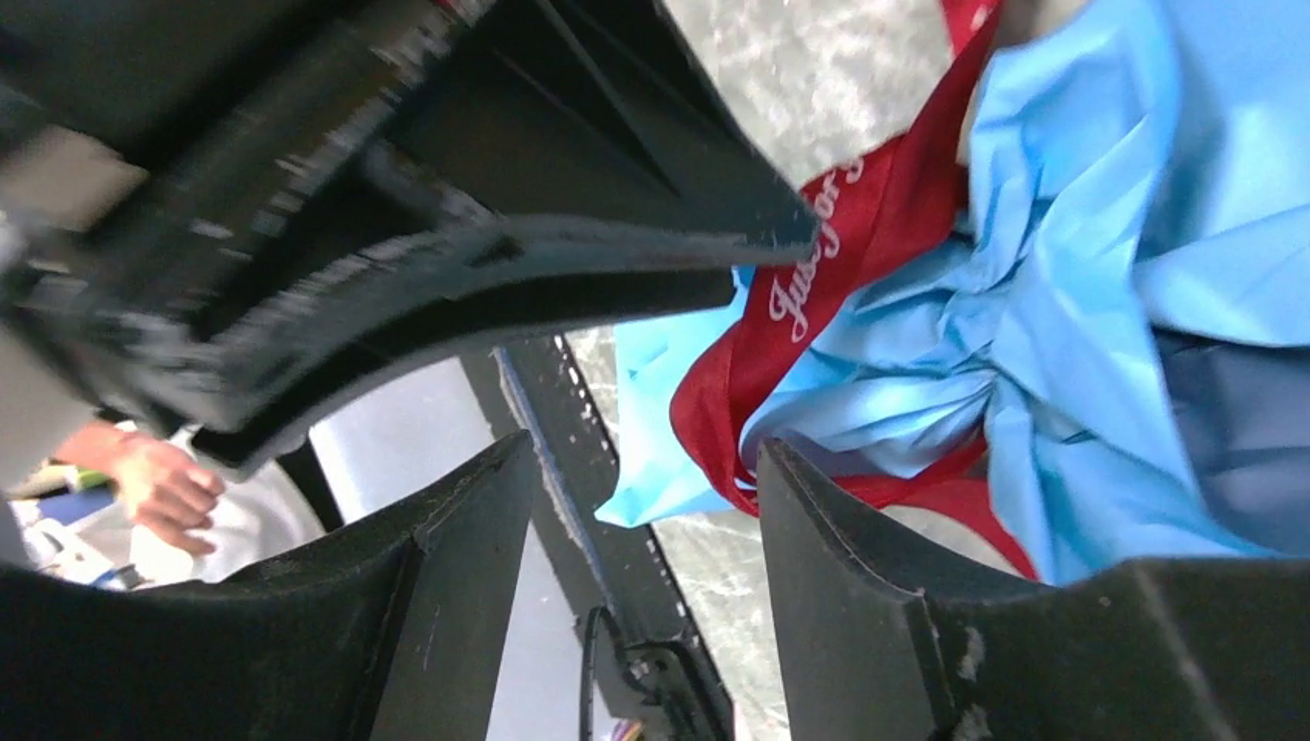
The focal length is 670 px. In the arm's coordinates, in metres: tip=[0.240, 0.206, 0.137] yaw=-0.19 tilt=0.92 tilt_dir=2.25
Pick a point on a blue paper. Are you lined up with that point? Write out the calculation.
Blue paper: at (1139, 139)
Where the gripper would land if it went straight down: (758, 401)
Offset right in the image ≈ 0.068 m
Offset up in the image ≈ 0.066 m
Image right, in the arm's axes = (cos(yaw), sin(yaw)) = (cos(-0.19), sin(-0.19)) = (0.982, -0.189)
Image up, in the arm's axes = (-sin(yaw), cos(yaw)) = (0.189, 0.982)
Move = offset right × image right + offset up × image up = 0.068 × (0.982, -0.189) + 0.066 × (0.189, 0.982) = (0.079, 0.052) m
Target = tip + move = (0.240, 0.206) + (0.079, 0.052) = (0.319, 0.258) m
Distance to move = √(0.079² + 0.052²) = 0.095 m
Lined up (within 0.02 m)? 0.095 ≥ 0.02, so no
